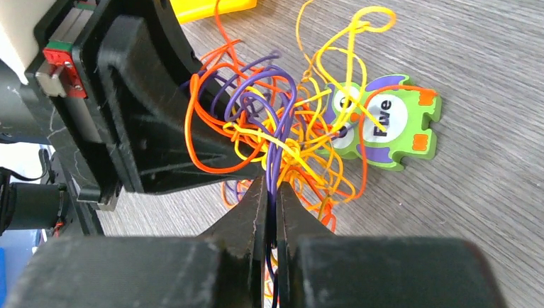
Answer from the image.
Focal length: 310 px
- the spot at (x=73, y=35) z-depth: 99 mm
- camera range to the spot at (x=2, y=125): 129 mm
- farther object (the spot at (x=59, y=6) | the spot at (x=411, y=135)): the spot at (x=411, y=135)
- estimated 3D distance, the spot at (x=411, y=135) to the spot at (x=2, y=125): 192 mm
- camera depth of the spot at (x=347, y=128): 189 mm
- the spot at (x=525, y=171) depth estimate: 147 mm
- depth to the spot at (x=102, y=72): 104 mm
